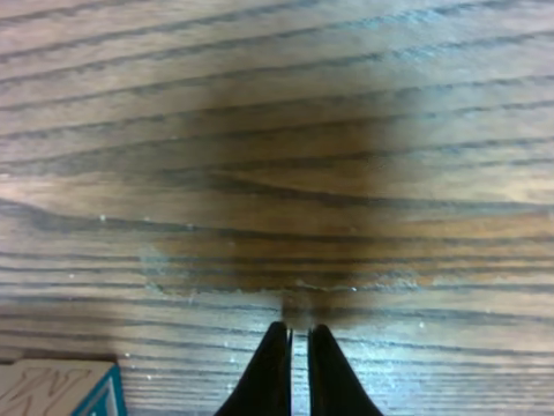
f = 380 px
Depth of the spot at (174, 332) from the viewer?
[A] 7 centimeters [B] 11 centimeters
Answer: B
Looking at this photo, what's the depth of the spot at (70, 104)?
[A] 10 centimeters [B] 19 centimeters
Answer: A
Is the camera more than 5 centimeters away from the spot at (109, 145)?
[A] No [B] Yes
Answer: B
what's the real distance the spot at (20, 104) to the spot at (413, 138)
[A] 10 centimeters [B] 3 centimeters [C] 5 centimeters
Answer: A
